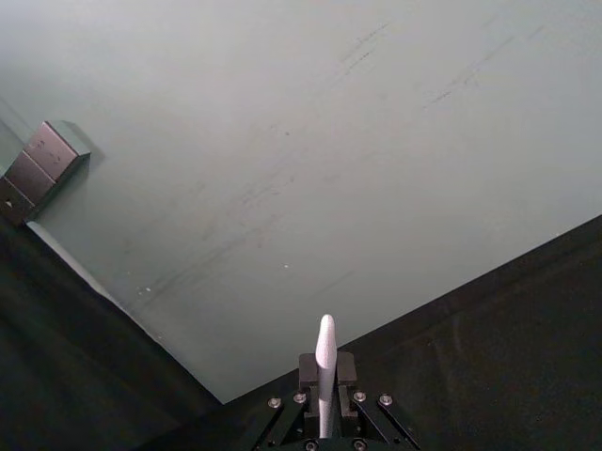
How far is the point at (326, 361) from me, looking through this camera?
5.9 inches.
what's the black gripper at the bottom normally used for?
it's normally used for grabbing and holding things.
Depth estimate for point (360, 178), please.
27.2 inches.
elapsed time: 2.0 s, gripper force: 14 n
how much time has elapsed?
2.0 s have elapsed.
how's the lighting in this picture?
it's fairly dim and uneven, with the dark areas at the bottom showing little detail.
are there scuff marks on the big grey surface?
yes, a few dark ones
